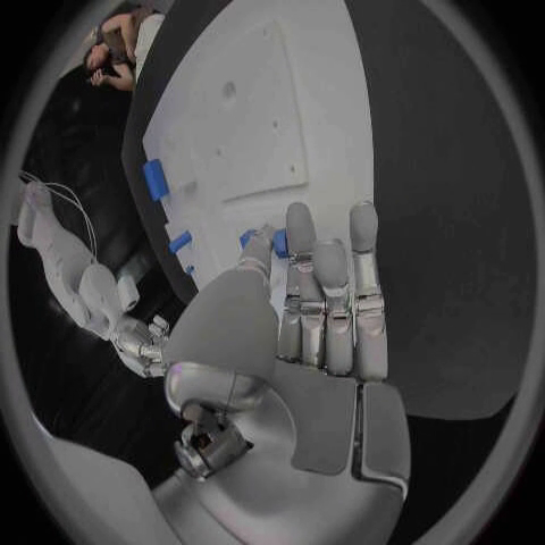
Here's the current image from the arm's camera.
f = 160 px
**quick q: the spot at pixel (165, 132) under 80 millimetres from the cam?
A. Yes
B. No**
B

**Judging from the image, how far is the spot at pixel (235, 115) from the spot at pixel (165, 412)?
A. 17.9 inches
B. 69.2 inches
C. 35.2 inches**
C

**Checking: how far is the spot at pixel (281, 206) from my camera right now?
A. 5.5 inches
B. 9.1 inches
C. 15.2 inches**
A

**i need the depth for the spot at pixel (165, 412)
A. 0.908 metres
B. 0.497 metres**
B

